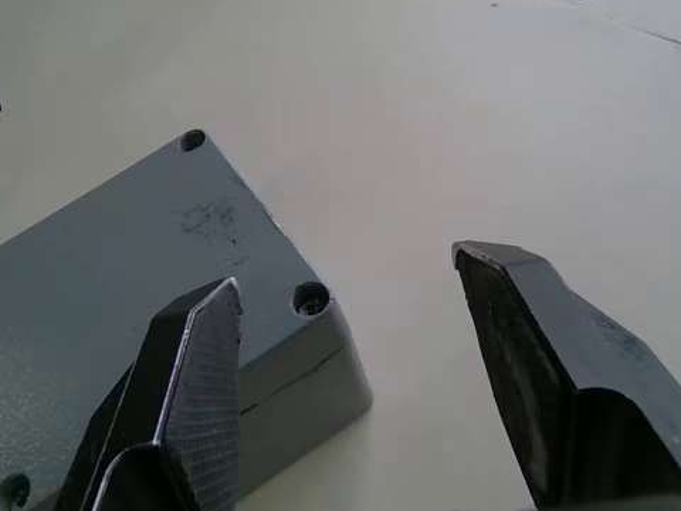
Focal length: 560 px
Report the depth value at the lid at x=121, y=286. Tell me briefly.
From the lens, the lid at x=121, y=286 is about 0.127 m away.
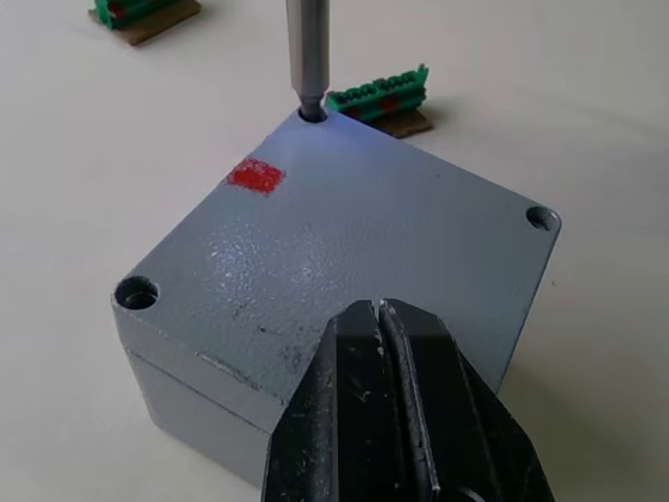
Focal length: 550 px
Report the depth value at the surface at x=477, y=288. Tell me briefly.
From the lens, the surface at x=477, y=288 is about 0.112 m away.
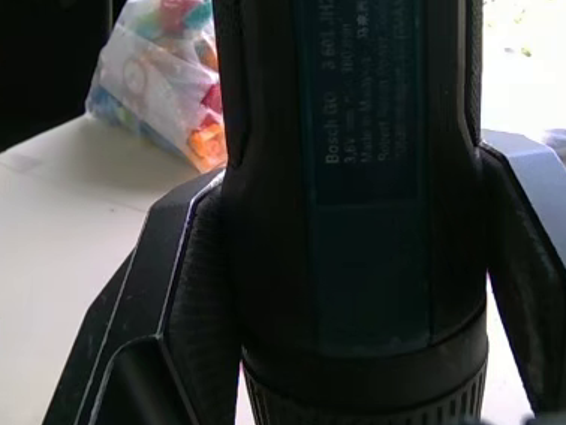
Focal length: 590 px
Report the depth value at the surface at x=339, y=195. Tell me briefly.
From the lens, the surface at x=339, y=195 is about 0.070 m away.
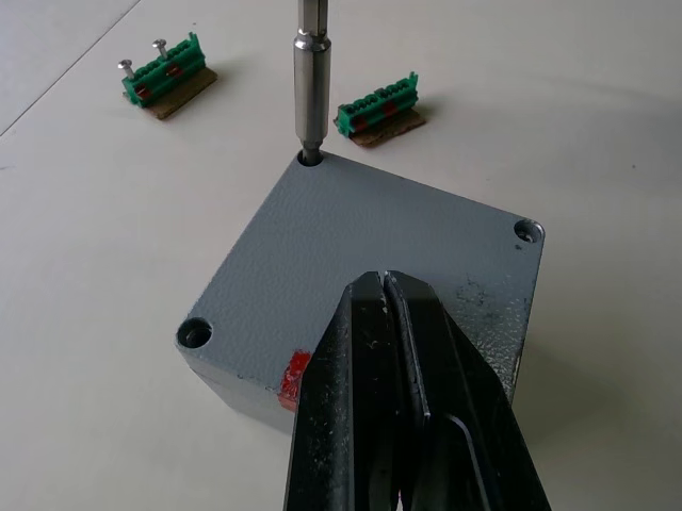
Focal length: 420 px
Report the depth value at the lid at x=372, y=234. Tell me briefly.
From the lens, the lid at x=372, y=234 is about 0.113 m away.
